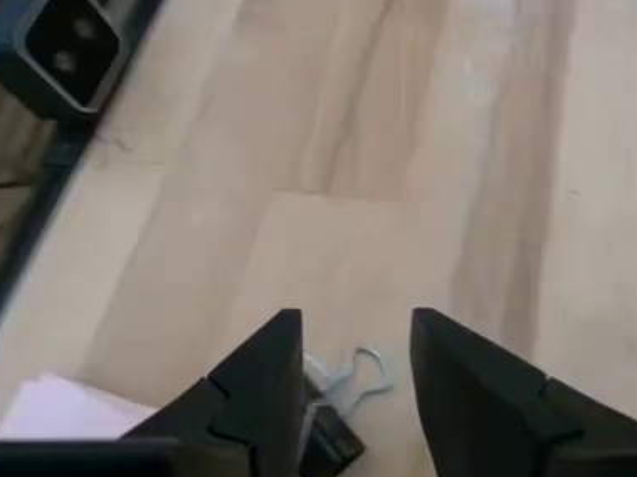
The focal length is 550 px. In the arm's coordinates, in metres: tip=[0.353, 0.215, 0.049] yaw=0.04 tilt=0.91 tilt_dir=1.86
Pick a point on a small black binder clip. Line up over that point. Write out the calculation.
Small black binder clip: at (330, 420)
Going straight down, the gripper lands at: (400, 396)
Error right in the image ≈ -0.019 m
Error up in the image ≈ -0.007 m
Image right, in the arm's axes = (cos(yaw), sin(yaw)) = (cos(0.04), sin(0.04)) = (0.999, 0.040)
Image up, in the arm's axes = (-sin(yaw), cos(yaw)) = (-0.040, 0.999)
Move = error right · image right + error up · image up = -0.019 · (0.999, 0.040) + (-0.007) · (-0.040, 0.999) = (-0.019, -0.008) m
Target = tip + move = (0.353, 0.215) + (-0.019, -0.008) = (0.334, 0.207) m
Length of the move = √((-0.019)² + (-0.008)²) = 0.021 m
Already lined up (within 0.02 m)? 0.021 ≥ 0.02, so no
